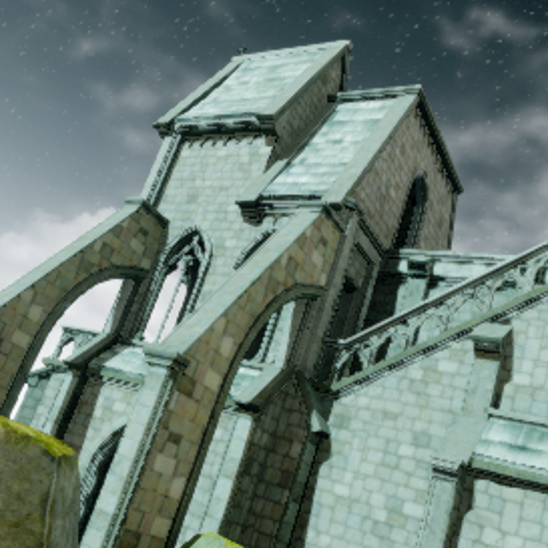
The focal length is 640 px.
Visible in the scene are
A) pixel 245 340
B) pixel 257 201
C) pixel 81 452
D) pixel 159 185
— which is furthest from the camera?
pixel 159 185

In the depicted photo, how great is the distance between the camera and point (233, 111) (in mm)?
23354

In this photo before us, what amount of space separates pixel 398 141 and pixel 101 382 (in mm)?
12814

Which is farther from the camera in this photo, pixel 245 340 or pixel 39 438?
pixel 245 340

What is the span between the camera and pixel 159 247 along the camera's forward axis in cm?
2247

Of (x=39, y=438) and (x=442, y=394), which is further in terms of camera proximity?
(x=442, y=394)

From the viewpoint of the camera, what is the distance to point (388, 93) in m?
23.6

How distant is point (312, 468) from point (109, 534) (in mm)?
6260

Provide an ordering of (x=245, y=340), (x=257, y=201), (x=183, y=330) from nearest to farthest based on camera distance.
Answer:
1. (x=183, y=330)
2. (x=245, y=340)
3. (x=257, y=201)

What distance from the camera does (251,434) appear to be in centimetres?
1605

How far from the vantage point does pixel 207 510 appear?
51.4 ft

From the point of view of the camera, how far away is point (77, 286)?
19508mm

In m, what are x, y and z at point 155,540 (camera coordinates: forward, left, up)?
(13.08, 2.49, -5.59)

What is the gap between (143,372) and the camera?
18.9 metres

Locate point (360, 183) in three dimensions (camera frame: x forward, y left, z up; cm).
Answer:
(1988, -260, 272)

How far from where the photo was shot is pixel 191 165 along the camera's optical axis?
77.8 ft

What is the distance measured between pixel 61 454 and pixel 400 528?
11.3 m

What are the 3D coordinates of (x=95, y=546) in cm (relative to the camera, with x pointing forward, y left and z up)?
(1198, 345, -525)

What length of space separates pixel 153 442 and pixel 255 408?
3.93m

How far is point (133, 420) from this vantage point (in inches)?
511

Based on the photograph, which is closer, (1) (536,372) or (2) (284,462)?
(1) (536,372)

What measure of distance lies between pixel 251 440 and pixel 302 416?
5.27ft

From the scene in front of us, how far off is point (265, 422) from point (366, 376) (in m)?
2.95
